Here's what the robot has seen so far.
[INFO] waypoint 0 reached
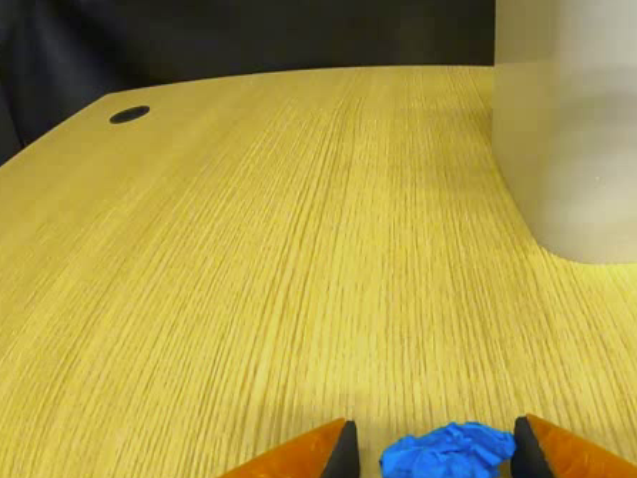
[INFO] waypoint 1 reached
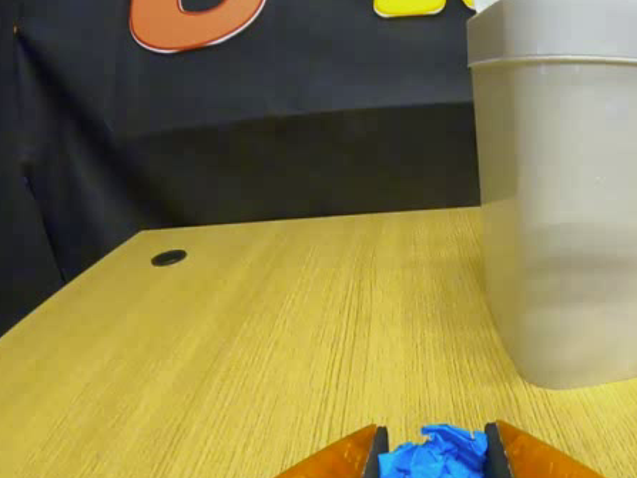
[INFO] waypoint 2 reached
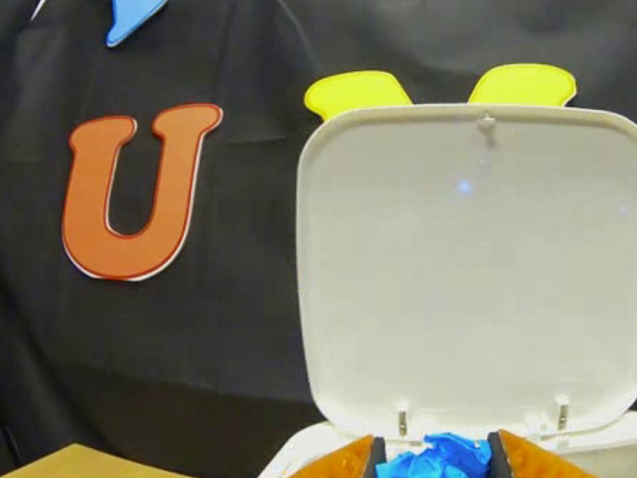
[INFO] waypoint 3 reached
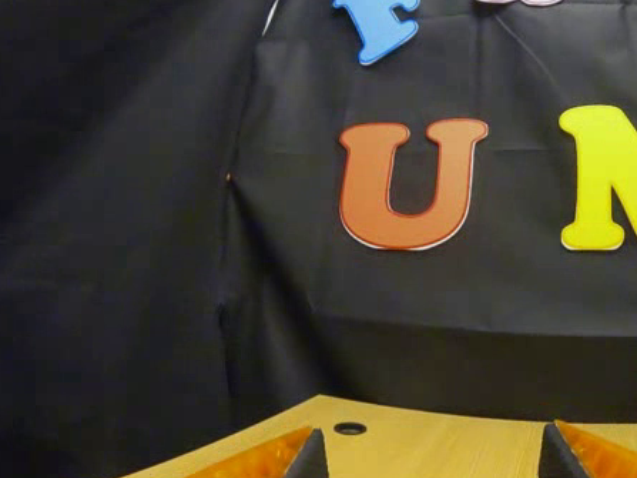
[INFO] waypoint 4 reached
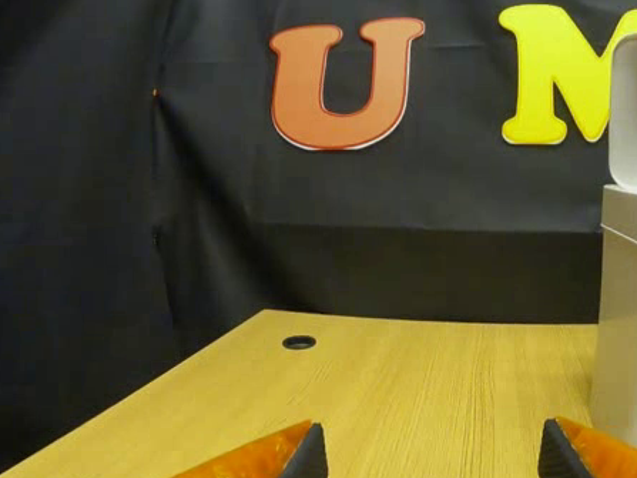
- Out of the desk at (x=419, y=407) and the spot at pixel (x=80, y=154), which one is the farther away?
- The spot at pixel (x=80, y=154).
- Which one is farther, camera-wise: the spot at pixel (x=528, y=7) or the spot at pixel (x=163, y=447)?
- The spot at pixel (x=528, y=7).
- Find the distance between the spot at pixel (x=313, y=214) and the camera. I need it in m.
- 0.830 meters.
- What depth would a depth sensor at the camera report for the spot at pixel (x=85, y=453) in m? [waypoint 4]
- 0.405 meters.
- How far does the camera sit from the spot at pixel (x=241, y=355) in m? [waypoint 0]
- 0.203 meters.
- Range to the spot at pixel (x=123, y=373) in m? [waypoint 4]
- 0.856 meters.
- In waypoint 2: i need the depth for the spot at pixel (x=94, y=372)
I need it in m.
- 0.636 meters.
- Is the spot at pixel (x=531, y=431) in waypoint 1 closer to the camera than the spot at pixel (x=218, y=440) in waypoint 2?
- Yes.
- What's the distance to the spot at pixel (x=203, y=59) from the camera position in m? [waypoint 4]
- 0.866 meters.
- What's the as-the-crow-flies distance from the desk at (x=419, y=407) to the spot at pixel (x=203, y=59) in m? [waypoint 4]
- 0.827 meters.
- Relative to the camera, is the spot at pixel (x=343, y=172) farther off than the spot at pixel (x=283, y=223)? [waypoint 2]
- No.
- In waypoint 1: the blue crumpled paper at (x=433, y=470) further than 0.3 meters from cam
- No.
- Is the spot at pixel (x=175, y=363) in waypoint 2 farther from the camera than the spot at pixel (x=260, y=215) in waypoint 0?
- Yes.
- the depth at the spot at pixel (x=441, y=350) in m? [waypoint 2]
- 0.214 meters.
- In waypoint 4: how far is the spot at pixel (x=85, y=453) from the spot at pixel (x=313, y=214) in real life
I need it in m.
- 0.585 meters.
